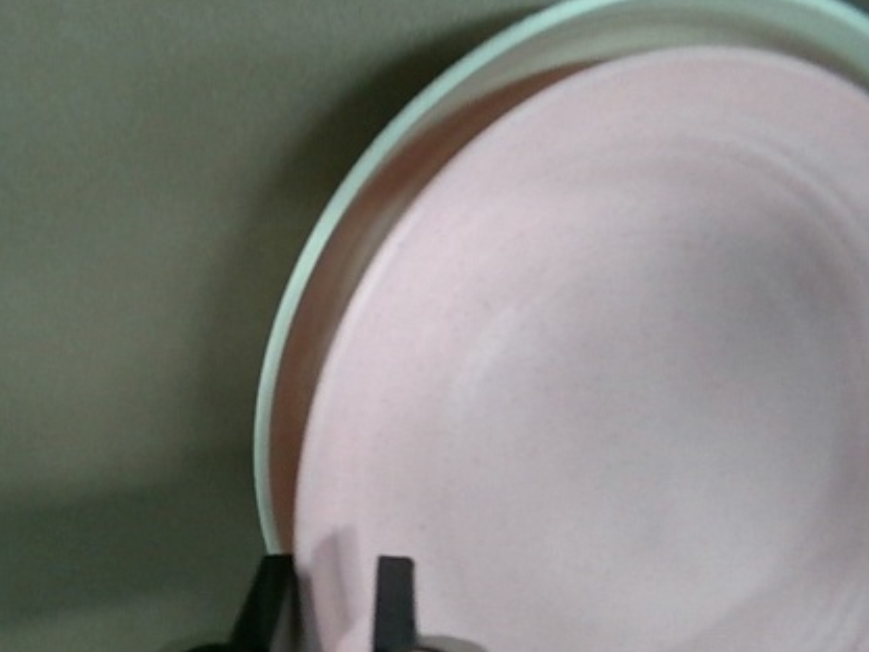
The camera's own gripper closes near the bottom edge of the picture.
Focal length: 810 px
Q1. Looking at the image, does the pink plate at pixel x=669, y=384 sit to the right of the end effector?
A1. yes

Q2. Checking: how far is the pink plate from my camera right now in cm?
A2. 19.9

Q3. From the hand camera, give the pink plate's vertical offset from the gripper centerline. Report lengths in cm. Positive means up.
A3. 4.6

